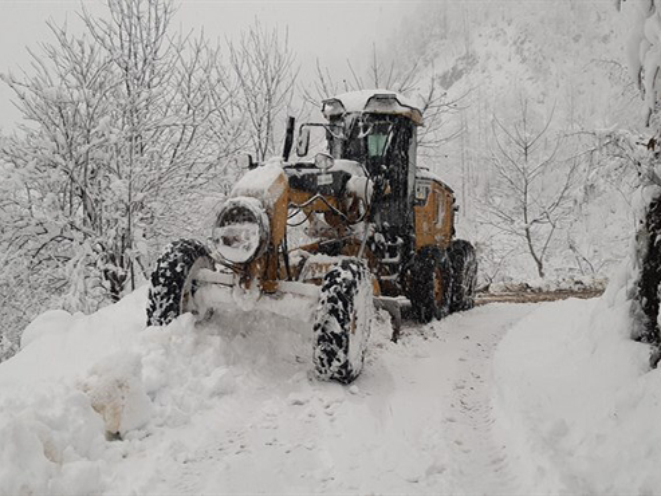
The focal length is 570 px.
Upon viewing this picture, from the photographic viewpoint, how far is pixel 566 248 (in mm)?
25994

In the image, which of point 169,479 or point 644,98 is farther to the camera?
point 644,98

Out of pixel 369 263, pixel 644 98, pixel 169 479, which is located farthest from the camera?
pixel 369 263

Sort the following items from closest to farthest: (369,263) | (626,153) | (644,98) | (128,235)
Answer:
1. (644,98)
2. (369,263)
3. (626,153)
4. (128,235)

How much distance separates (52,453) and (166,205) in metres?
10.1

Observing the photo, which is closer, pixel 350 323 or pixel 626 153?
pixel 350 323

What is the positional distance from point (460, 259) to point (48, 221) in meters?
7.61

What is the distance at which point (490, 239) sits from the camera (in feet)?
84.3

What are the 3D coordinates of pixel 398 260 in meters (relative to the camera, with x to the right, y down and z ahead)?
(0.85, 0.16, 7.15)

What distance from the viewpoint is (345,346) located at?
4.33m

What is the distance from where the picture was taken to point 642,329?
14.2ft

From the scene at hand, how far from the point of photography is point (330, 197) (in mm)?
5978

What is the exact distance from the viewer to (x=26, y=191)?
11837 millimetres

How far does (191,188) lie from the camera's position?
506 inches

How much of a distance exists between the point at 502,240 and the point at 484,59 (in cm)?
3367

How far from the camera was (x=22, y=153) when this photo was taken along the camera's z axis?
36.2ft

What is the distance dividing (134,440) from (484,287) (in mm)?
11343

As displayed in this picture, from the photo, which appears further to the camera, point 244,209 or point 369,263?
point 369,263

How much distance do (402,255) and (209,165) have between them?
23.3 ft

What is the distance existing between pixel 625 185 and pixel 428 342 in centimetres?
1041

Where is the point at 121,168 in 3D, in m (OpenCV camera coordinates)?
(-4.34, -1.66, 11.75)

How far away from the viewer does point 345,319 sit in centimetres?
437

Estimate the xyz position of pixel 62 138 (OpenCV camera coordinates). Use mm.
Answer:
(-5248, -2139, 11058)
